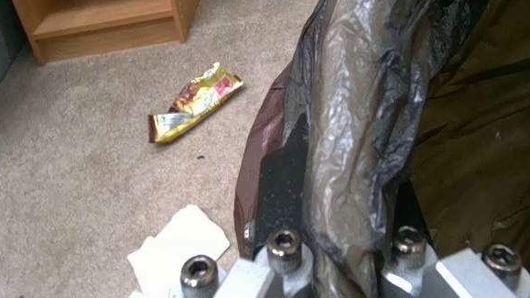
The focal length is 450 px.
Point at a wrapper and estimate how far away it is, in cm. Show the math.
Pixel: (208, 92)
Edge pixels: (149, 137), (231, 72)
Size in the image = √((231 − 149)² + (137 − 72)²) = 105 px
Actual size ≈ 18.9 cm
Distance = focal length × actual size / size in the image = 450 × 18.9 / 105 = 81.0 cm
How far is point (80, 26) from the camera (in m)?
1.00
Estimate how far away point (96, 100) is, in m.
0.89
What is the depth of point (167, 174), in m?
0.74
